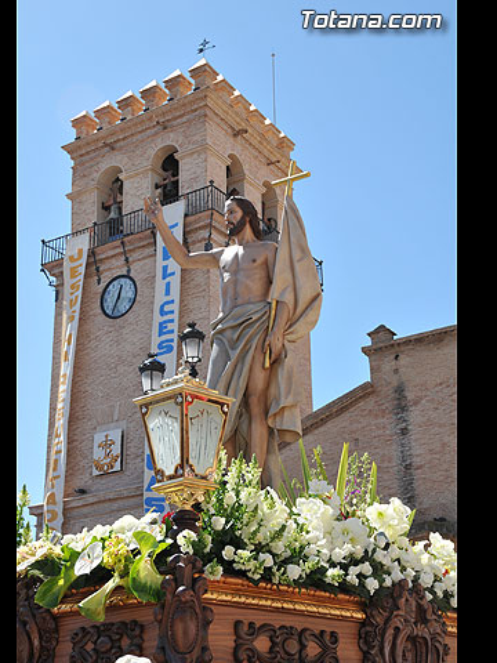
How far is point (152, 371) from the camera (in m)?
8.73
